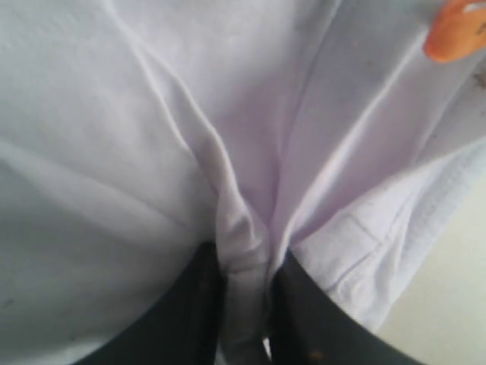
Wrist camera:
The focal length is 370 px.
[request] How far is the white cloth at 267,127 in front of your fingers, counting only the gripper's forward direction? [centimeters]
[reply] Around 1.2 cm
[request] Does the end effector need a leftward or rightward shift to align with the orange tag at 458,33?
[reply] Right
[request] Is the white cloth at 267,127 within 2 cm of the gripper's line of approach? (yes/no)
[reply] No
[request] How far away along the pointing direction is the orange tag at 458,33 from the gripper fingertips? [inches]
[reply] Around 0.6 in
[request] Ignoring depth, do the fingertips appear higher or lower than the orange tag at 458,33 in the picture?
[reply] Lower
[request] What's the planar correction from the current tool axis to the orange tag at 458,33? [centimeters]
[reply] Right by 6.2 cm, up by 7.2 cm
